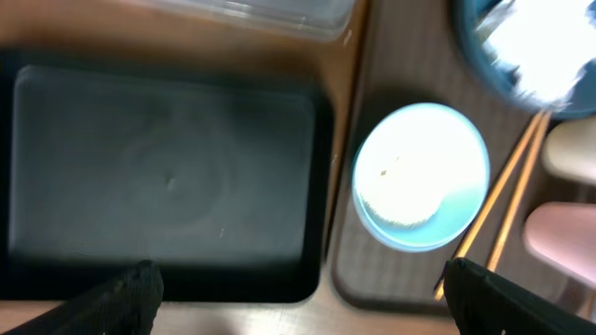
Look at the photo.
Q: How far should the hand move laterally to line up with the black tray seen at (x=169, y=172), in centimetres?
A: left 11.5cm
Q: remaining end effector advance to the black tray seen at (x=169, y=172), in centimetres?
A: around 16.5cm
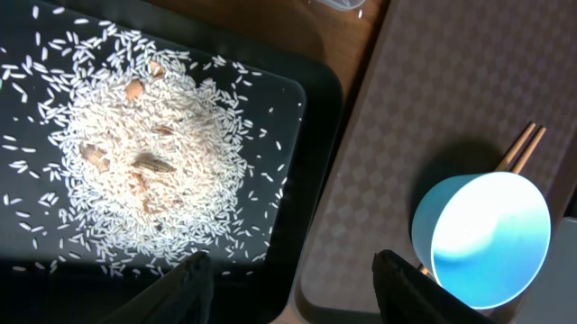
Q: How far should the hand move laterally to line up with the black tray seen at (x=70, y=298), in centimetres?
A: left 14.0cm
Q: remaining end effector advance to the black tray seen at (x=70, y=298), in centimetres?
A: around 5.7cm
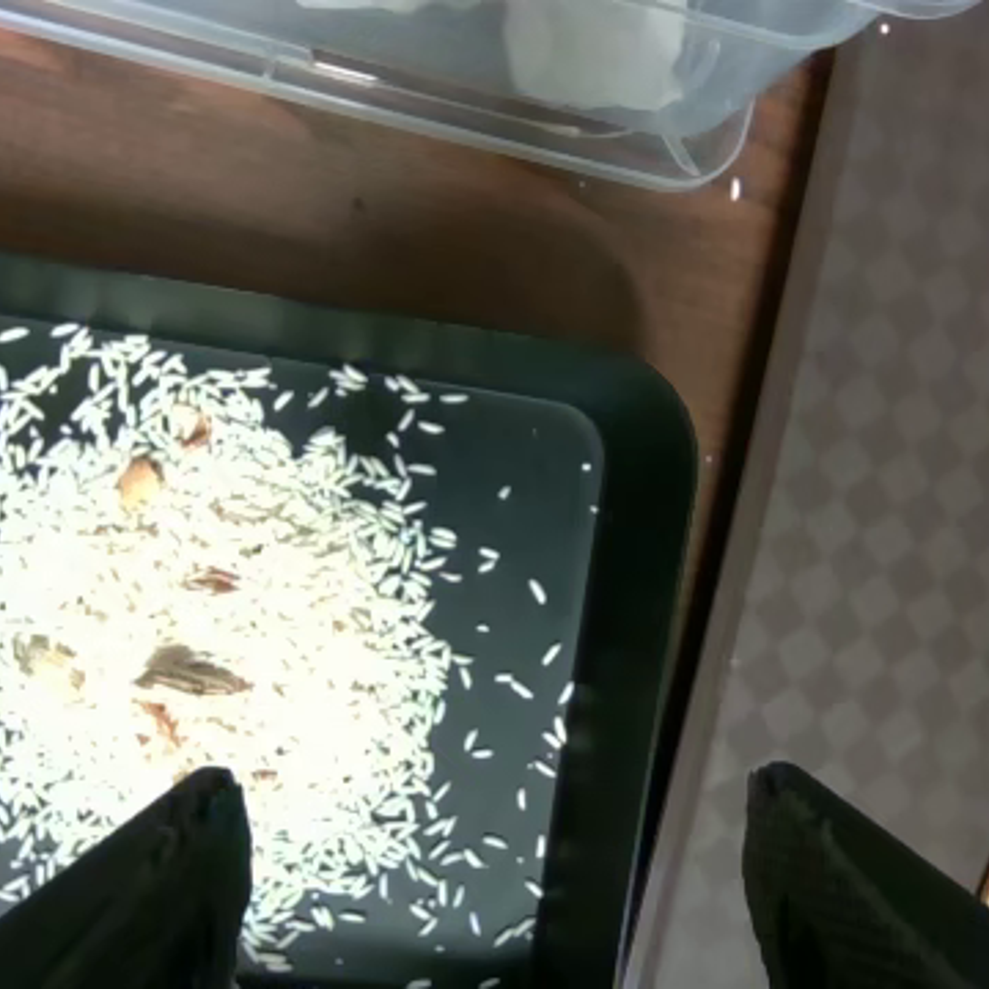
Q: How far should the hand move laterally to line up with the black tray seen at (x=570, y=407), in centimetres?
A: right 2.2cm
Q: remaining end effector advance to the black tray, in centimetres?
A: around 14.7cm
